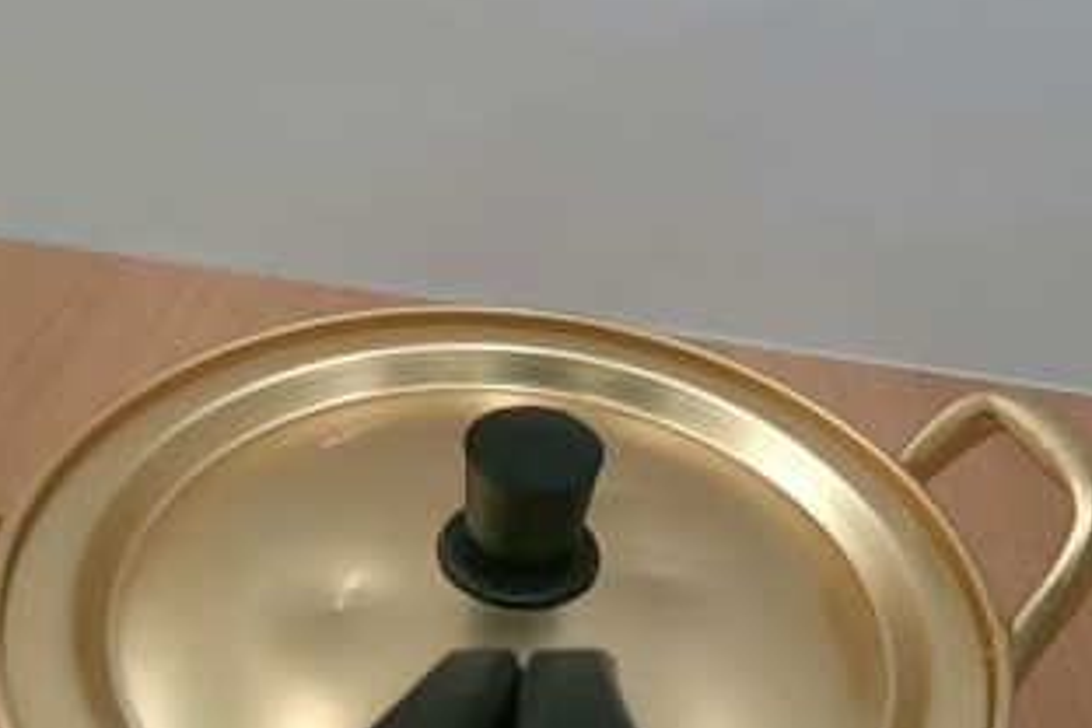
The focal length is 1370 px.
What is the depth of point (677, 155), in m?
0.414
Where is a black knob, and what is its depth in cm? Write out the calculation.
Pixel: (516, 547)
Edge pixels: (514, 607), (526, 408)
Span in pixels = √((526 − 514)² + (607 − 408)²) = 199 px
Real span ≈ 3.3 cm
Depth = focal length × real span ÷ span in pixels = 1370 × 3.3 ÷ 199 = 22.7 cm
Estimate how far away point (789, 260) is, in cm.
43.4
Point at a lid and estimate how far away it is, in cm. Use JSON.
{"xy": [250, 558], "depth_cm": 22.9}
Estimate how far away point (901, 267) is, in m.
0.436
